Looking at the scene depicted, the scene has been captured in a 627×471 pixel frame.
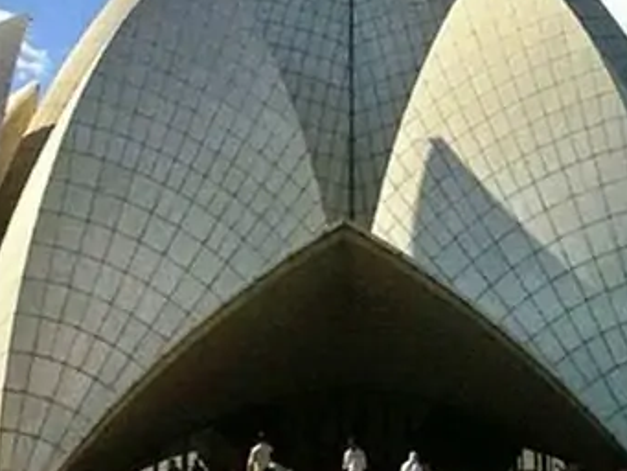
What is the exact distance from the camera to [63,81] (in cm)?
3824

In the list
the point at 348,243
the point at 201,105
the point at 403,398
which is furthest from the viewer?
the point at 403,398

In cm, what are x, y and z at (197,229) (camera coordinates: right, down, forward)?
(-203, -12, 2784)

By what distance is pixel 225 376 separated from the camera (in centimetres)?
2976

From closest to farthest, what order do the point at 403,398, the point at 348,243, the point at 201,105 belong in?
the point at 348,243
the point at 201,105
the point at 403,398

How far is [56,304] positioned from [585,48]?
1075 cm

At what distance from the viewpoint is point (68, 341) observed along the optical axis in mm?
25592

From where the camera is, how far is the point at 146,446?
29.7 m

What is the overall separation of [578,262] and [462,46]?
598 centimetres

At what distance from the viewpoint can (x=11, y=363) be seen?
25188 millimetres

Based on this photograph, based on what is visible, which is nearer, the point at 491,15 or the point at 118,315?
the point at 118,315

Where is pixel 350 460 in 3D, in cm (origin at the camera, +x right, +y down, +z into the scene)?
(51, 308, 2173)

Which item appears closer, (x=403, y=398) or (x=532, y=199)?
(x=532, y=199)

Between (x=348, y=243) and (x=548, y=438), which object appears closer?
(x=348, y=243)

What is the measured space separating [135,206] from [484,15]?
829 centimetres

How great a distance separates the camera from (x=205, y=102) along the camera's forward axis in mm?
29300

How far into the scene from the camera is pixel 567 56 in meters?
29.2

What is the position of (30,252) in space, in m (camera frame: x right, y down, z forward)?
(-4.69, 0.29, 26.34)

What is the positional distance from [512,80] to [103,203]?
26.2 ft

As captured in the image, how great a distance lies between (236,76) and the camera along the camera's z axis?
97.9 ft

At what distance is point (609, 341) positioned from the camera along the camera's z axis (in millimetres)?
25856

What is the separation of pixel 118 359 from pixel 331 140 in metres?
9.82

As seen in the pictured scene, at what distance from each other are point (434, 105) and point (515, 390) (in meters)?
5.68
